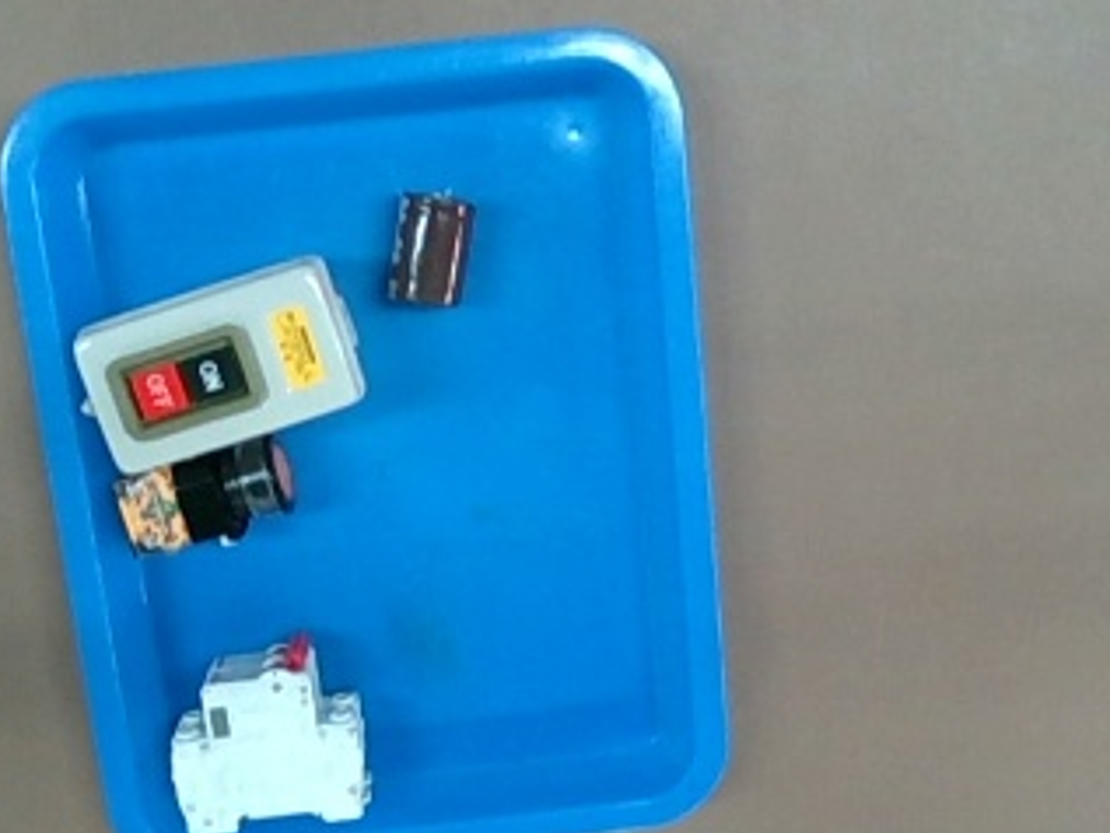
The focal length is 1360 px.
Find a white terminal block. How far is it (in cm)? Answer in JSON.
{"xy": [250, 358], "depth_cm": 51.0}
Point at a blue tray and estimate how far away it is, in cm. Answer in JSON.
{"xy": [491, 561], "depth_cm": 58.6}
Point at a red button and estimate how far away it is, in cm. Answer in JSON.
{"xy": [155, 386], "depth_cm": 50.8}
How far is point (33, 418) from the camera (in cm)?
56.4
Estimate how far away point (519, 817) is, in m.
0.58
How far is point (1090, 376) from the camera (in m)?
0.58
